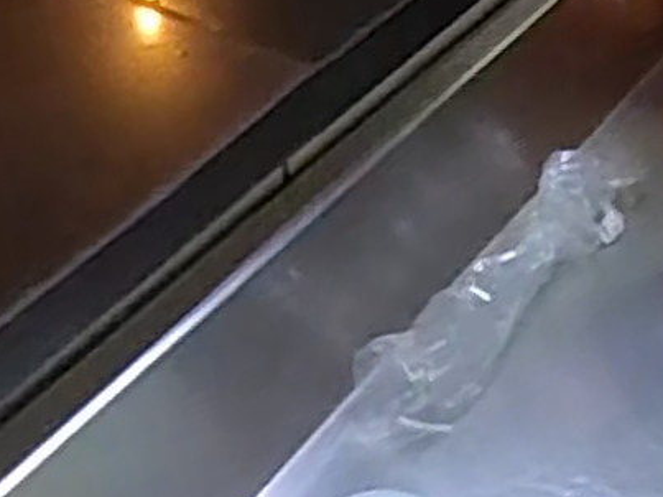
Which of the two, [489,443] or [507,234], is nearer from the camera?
[489,443]

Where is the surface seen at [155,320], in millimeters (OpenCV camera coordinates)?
(-82, 33, 600)

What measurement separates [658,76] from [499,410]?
0.35 meters

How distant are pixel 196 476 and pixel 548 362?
23.0 centimetres

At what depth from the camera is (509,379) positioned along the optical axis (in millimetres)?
756

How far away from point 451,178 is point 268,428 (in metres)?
0.20

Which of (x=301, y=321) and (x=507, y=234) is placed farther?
(x=507, y=234)

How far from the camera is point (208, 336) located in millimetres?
686

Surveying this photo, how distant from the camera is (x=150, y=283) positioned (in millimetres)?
597

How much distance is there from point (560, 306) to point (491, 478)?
15.1cm

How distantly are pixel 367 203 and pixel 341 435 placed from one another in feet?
0.46

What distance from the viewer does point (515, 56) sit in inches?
40.14

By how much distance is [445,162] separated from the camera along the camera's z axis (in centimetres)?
78.4

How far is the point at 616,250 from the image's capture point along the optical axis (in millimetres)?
835

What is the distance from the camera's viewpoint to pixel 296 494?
27.84 inches

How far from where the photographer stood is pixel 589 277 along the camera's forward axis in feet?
2.68

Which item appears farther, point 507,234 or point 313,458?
point 507,234

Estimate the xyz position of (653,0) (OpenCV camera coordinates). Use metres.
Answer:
(0.265, -0.204, 0.971)

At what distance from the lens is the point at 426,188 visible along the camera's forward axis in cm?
77.7

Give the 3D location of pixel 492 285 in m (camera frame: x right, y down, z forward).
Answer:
(0.101, 0.023, 0.757)

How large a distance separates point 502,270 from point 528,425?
0.331ft
